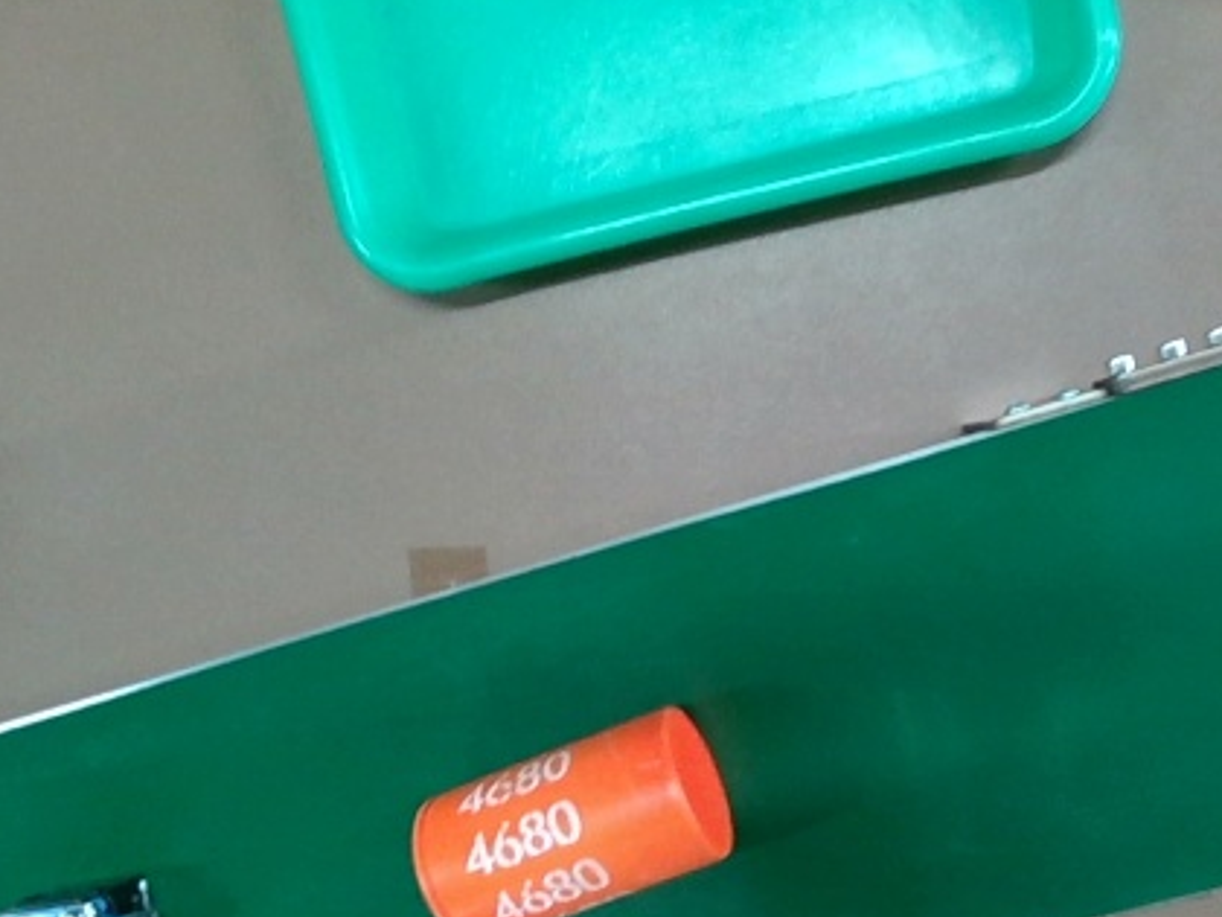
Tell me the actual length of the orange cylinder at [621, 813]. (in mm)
Maybe 87 mm.
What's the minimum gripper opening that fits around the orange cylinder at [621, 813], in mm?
It measures about 43 mm.
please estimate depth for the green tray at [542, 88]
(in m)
Close to 0.375 m.
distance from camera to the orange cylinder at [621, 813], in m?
Its depth is about 0.292 m.
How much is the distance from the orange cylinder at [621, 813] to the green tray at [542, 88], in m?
They're about 0.245 m apart.
